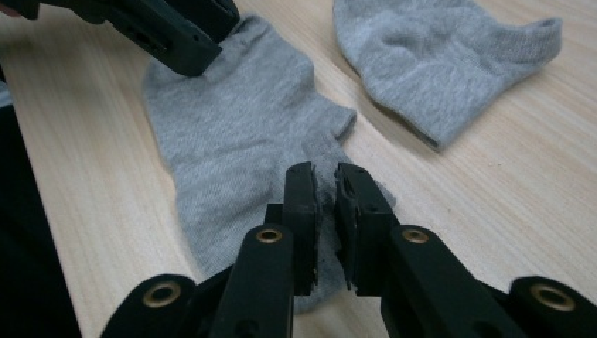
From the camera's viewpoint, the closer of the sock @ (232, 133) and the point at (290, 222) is the point at (290, 222).
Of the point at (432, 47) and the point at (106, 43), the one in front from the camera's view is the point at (432, 47).
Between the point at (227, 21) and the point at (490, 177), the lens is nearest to the point at (490, 177).
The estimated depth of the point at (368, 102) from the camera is 146 millimetres.
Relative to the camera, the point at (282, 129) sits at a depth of 128 millimetres.
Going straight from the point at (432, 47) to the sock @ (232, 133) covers 101 millimetres.
